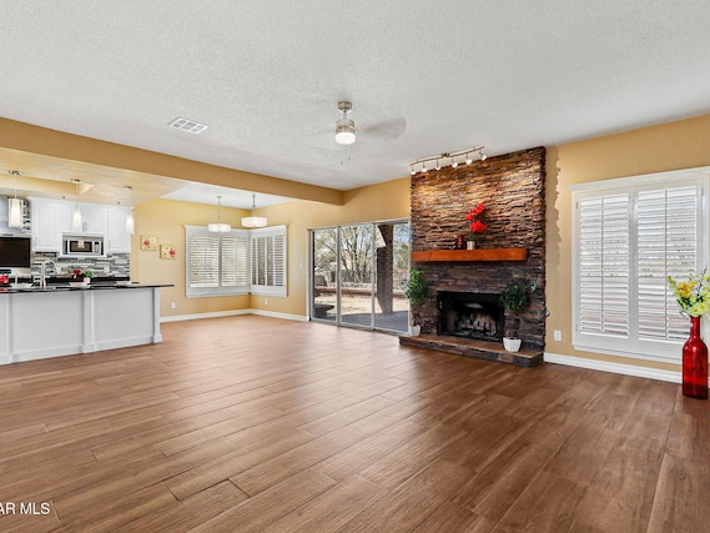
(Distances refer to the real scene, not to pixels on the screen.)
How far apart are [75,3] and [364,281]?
5.95 m

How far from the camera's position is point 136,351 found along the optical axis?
5.74 meters

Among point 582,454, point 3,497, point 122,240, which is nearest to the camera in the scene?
point 3,497

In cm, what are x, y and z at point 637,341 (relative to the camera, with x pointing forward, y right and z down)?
(426, 324, 86)

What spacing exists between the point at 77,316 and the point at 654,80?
747 cm

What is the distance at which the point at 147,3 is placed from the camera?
90.6 inches

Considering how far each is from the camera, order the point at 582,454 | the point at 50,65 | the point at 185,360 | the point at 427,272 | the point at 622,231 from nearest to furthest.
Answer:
1. the point at 582,454
2. the point at 50,65
3. the point at 622,231
4. the point at 185,360
5. the point at 427,272

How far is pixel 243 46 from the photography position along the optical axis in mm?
2744

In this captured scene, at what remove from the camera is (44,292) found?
532cm

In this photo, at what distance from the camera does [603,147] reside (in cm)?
453

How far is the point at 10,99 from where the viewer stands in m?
3.58

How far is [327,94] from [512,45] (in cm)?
159

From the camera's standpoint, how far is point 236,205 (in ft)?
31.8

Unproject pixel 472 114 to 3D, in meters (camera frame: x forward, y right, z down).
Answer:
(3.92, 1.23, -1.60)

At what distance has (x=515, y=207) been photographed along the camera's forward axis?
5.16 metres

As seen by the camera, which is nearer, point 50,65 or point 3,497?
point 3,497

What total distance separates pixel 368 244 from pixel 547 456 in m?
5.41

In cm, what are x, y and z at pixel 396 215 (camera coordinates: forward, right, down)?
(690, 76, -94)

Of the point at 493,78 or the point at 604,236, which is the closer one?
the point at 493,78

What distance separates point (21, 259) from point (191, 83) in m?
6.30

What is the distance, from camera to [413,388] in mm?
3866

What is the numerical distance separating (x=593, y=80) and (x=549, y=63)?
590 mm
